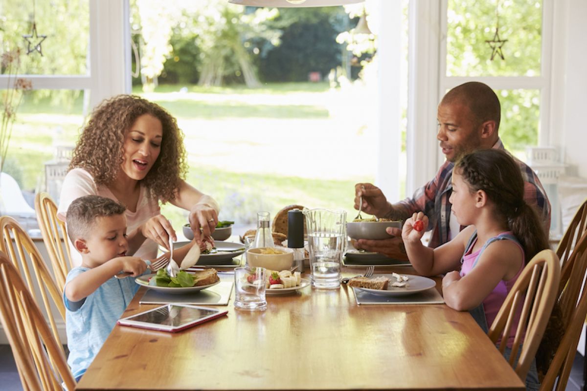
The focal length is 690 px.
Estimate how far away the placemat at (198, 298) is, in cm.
168.8
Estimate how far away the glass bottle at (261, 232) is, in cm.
192.4
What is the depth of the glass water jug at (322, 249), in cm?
181.3
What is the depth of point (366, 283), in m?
1.728
